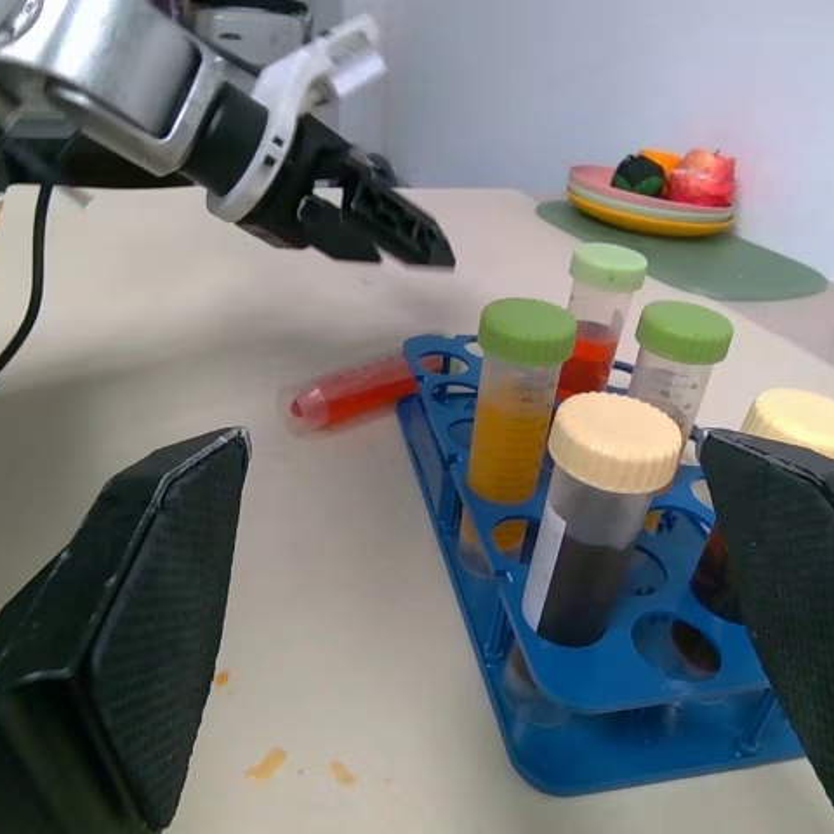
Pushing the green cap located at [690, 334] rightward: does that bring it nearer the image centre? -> no
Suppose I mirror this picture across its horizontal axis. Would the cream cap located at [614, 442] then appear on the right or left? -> right
